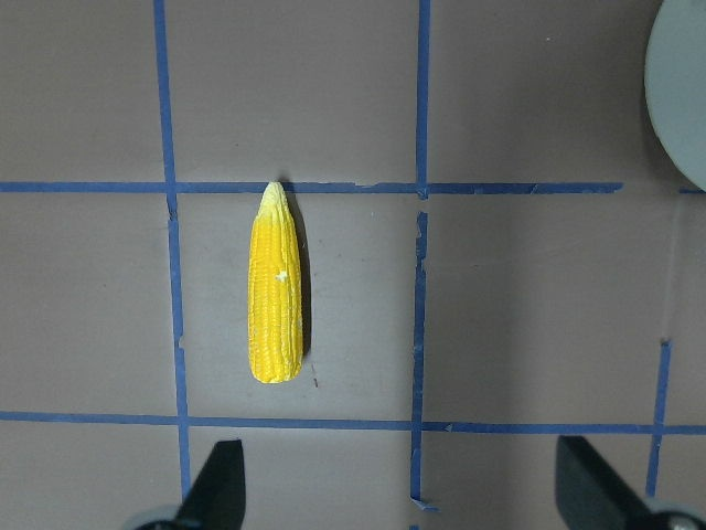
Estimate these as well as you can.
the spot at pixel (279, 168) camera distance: 48 cm
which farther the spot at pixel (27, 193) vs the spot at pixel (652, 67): the spot at pixel (27, 193)
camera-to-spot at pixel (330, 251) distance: 49 cm
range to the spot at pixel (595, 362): 50 cm
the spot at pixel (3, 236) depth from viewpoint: 50 cm
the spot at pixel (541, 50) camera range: 45 cm
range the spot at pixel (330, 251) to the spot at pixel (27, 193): 30 cm
